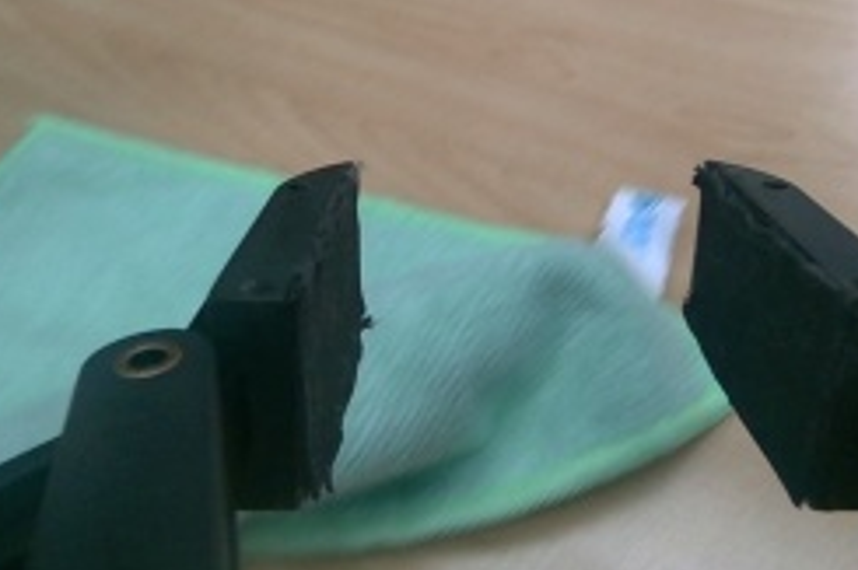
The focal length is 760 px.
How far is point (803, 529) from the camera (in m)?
0.163
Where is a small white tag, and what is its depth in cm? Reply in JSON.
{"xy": [639, 225], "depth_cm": 22.0}
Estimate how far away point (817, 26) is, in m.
0.273
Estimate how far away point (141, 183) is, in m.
0.247
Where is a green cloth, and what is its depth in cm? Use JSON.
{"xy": [534, 382], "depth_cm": 17.5}
